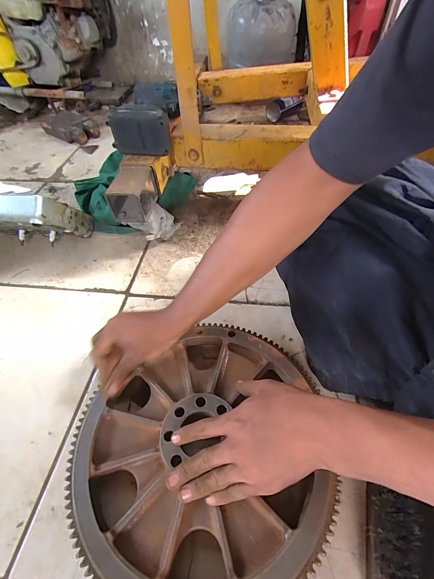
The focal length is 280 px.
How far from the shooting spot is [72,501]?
0.308m

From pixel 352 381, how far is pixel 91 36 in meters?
1.366

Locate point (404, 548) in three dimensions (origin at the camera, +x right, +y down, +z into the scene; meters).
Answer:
(0.178, 0.246, 0.265)

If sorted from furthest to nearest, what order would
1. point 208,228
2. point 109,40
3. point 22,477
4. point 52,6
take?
point 109,40 → point 52,6 → point 208,228 → point 22,477

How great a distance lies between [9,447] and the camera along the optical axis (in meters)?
0.388

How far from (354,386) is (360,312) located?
103 millimetres

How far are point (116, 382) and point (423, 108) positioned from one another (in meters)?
0.421

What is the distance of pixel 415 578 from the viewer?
257mm

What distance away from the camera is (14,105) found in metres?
1.161

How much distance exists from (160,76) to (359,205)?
53.79 inches

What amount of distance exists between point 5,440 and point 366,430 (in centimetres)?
46.2

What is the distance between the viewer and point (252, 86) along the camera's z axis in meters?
0.859

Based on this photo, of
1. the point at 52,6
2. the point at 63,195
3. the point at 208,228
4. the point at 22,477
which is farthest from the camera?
the point at 52,6

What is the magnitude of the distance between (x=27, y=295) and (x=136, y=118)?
0.406m

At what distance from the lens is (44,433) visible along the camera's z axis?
0.396 meters

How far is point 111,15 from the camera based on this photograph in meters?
1.078

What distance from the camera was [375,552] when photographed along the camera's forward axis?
0.903 ft

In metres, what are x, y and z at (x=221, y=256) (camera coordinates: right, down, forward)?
(0.006, -0.040, 0.341)

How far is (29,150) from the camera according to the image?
97.3cm

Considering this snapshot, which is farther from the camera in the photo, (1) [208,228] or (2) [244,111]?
(2) [244,111]

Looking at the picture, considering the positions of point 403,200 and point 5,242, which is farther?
point 5,242

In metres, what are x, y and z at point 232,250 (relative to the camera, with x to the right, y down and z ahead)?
(0.018, -0.047, 0.335)
